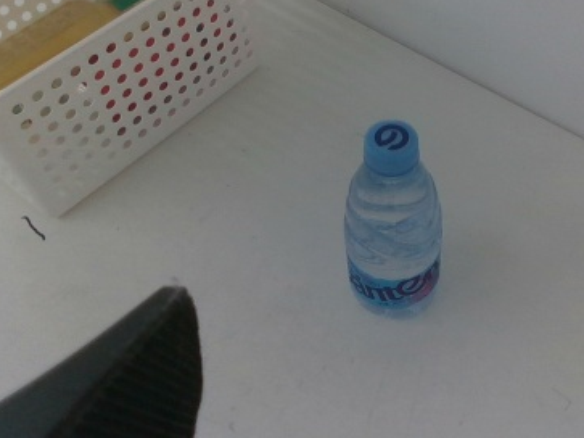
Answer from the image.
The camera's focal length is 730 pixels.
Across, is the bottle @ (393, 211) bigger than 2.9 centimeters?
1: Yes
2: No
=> 1: Yes
